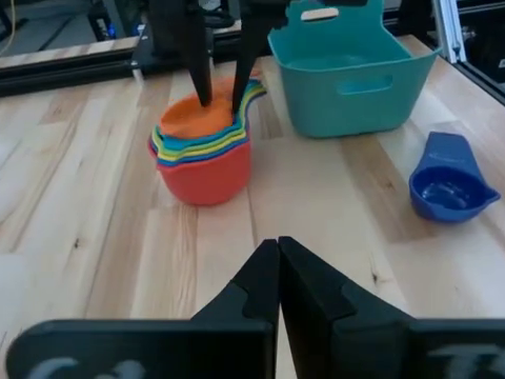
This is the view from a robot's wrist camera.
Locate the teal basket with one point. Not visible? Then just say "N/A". (x=351, y=78)
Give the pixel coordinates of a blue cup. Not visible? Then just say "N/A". (x=449, y=192)
